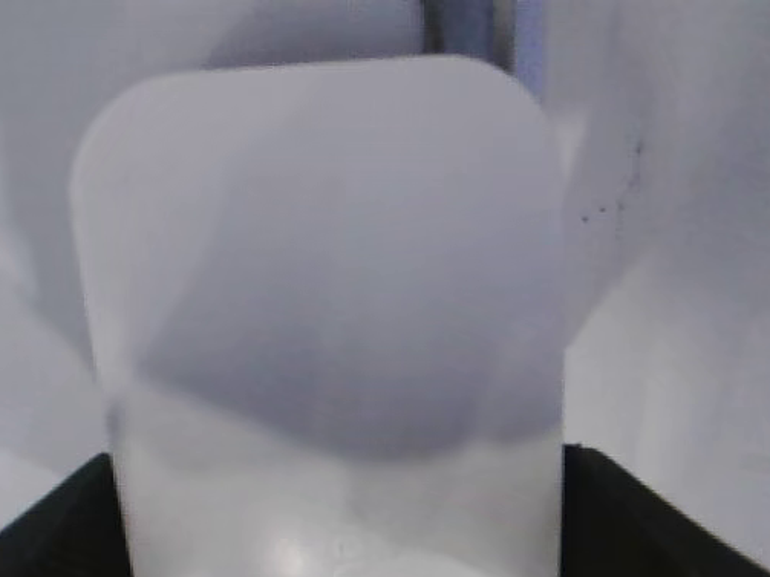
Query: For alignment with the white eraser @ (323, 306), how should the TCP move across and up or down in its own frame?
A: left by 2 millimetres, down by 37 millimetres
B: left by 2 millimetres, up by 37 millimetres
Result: B
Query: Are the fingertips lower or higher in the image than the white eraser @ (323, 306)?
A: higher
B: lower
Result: B
